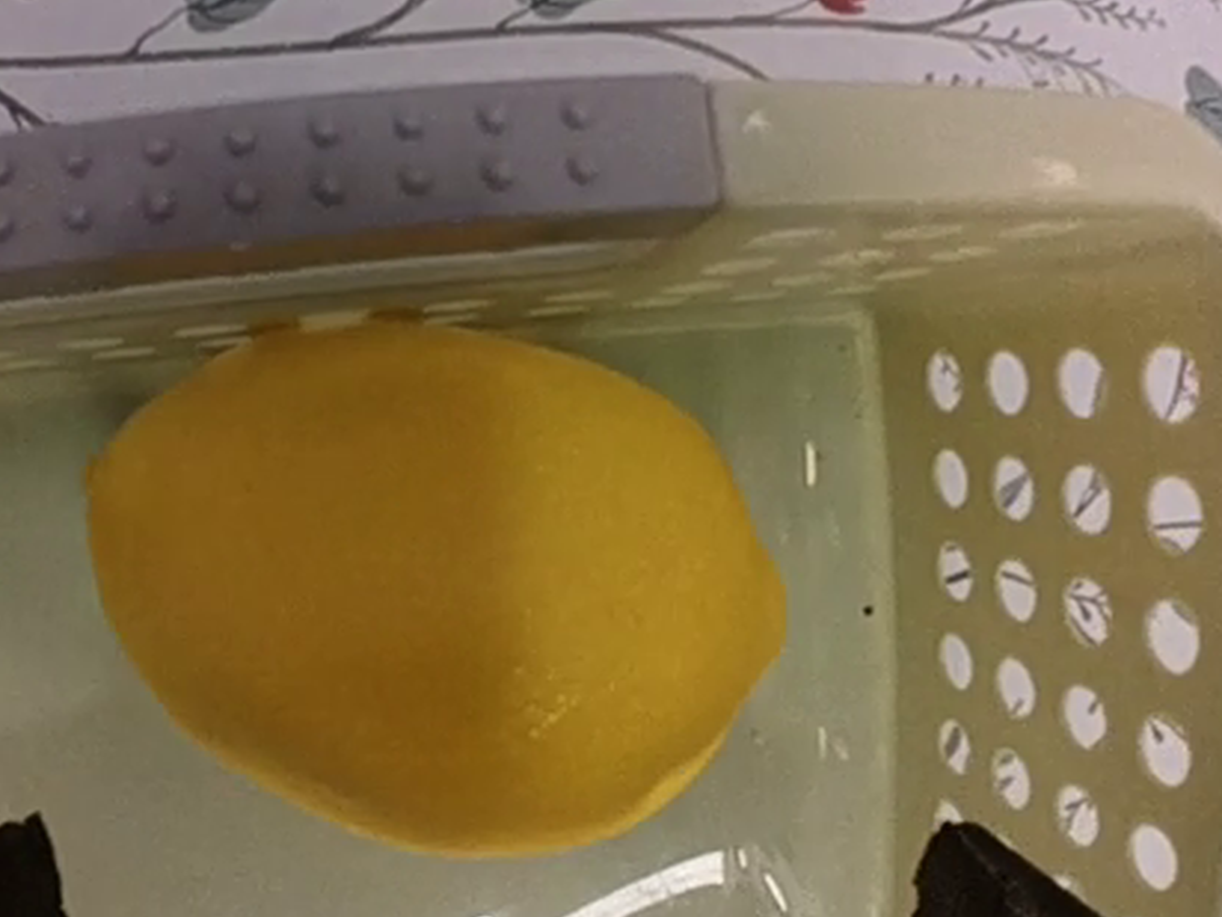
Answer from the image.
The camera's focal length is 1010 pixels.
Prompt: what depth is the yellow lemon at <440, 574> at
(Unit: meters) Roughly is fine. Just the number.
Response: 0.10

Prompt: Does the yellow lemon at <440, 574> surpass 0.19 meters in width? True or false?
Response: false

